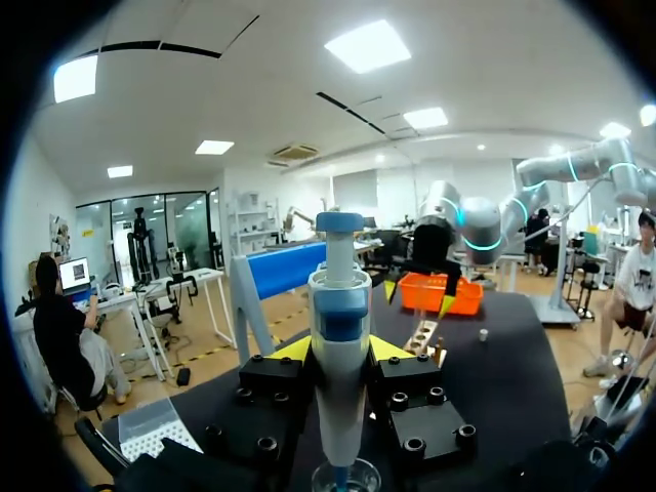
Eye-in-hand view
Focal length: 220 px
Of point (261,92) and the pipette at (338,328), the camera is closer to the pipette at (338,328).
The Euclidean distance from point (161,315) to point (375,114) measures 411 cm.
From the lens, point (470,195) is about 436 cm away.
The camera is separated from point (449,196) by 47 cm.
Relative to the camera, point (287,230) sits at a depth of 323 cm.
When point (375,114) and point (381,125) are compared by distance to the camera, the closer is point (375,114).
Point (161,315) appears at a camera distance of 213 cm.
